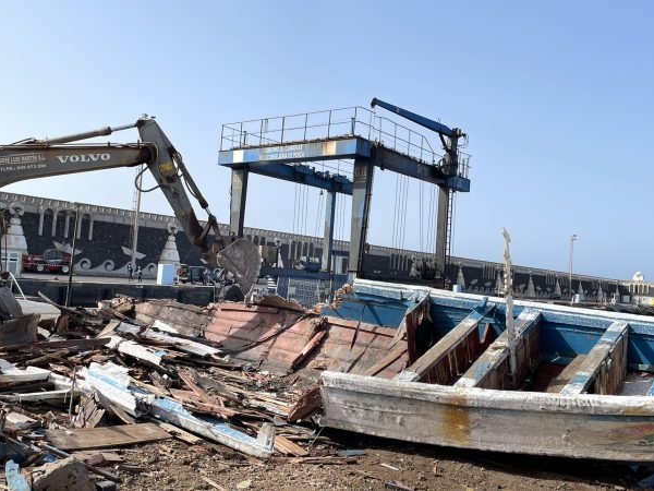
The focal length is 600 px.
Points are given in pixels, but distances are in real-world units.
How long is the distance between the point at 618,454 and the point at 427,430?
1.72 metres

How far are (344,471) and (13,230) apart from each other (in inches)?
1266

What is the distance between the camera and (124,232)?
38338 mm

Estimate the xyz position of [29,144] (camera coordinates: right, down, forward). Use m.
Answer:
(-5.89, -2.00, 11.81)

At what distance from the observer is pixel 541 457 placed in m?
6.24

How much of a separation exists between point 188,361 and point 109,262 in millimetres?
30404

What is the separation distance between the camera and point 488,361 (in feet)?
22.2

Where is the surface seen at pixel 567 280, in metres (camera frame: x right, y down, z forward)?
(29.65, 4.37, 75.28)

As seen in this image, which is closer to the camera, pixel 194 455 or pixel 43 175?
pixel 194 455

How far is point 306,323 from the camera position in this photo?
1027 centimetres

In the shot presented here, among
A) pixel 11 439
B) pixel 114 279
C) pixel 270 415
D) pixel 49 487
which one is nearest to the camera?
pixel 49 487

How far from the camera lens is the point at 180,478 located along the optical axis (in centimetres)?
529

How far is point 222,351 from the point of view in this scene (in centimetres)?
1053

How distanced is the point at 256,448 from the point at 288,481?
2.27ft

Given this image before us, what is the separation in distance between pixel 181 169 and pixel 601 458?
376 inches

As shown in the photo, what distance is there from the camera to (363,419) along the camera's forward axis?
6.36 meters

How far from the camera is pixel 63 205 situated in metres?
36.0

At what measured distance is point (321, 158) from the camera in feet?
70.0

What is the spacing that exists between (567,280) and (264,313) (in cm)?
7133

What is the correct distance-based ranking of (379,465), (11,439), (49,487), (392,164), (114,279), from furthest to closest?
(114,279), (392,164), (379,465), (11,439), (49,487)

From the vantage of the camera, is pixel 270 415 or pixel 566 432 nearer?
pixel 566 432

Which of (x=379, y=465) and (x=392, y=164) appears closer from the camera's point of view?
(x=379, y=465)

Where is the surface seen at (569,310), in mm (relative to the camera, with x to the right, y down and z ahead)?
(3194, 855, 8037)
